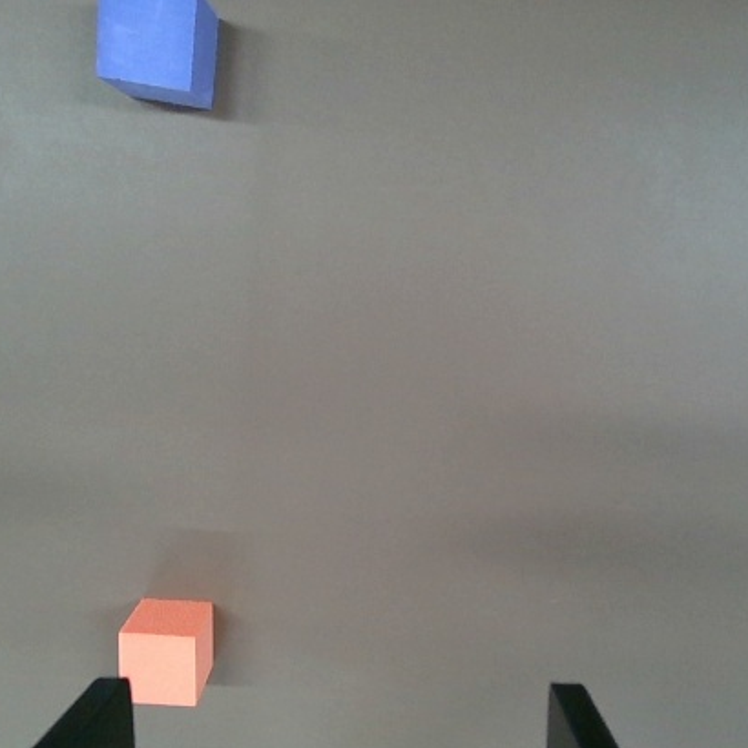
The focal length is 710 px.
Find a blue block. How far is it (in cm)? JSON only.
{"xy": [155, 42], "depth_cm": 44.0}
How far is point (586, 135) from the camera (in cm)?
51.6
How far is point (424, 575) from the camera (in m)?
0.606
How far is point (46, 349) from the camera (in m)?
0.545
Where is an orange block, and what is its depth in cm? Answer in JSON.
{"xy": [166, 635], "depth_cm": 55.1}
